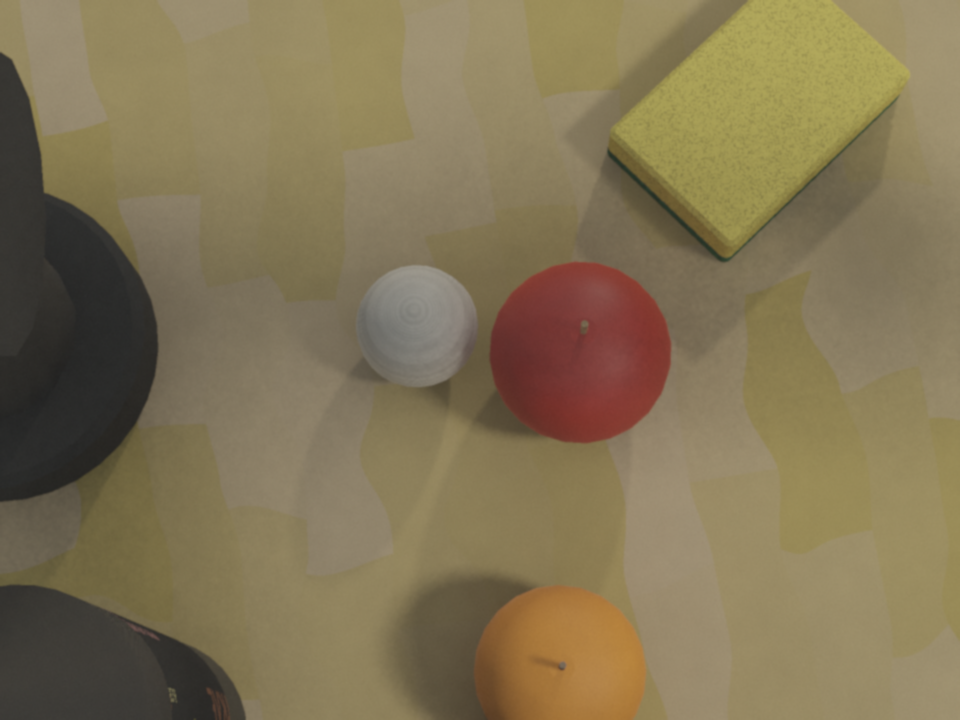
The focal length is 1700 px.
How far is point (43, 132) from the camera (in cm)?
71.2
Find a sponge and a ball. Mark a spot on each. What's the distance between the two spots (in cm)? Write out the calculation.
Sponge: pixel (755, 117), depth ≈ 68.2 cm
Ball: pixel (417, 326), depth ≈ 64.0 cm
Offset in the image plane ≈ 15.9 cm
Depth offset = 68.2 − 64.0 = 4.2 cm
Straight-line distance = √(offset in the image plane² + depth offset²) = √(15.9² + 4.2²) = 16.4 cm
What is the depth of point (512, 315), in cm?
63.5
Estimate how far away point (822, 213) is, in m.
0.698
